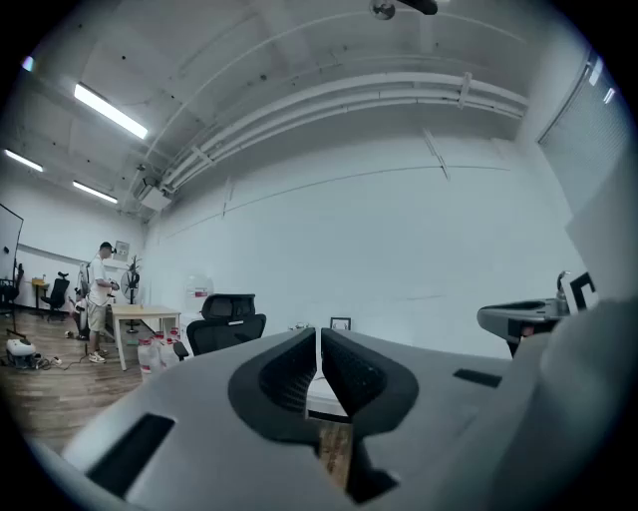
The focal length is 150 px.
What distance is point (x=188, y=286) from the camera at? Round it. 144 cm
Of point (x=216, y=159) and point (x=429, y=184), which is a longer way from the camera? point (x=216, y=159)
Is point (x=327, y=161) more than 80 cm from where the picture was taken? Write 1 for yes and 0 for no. 1
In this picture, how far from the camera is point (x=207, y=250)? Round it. 181 cm
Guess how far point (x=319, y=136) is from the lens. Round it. 156 cm
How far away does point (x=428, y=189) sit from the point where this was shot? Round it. 104 cm
